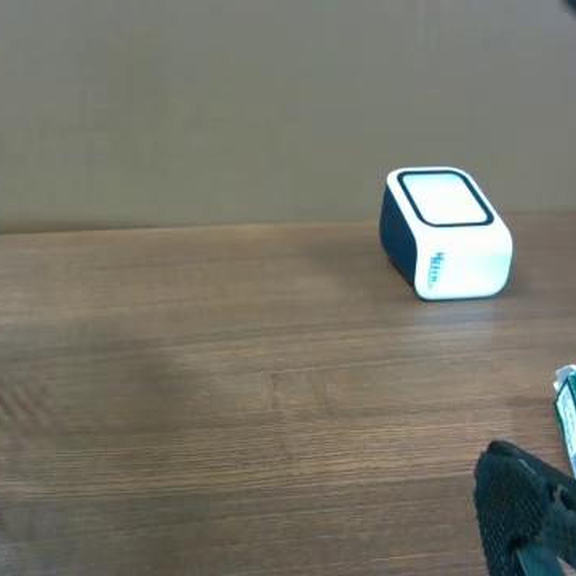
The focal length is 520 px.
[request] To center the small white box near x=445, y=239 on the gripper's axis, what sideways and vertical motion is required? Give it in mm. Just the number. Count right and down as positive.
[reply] (201, 86)
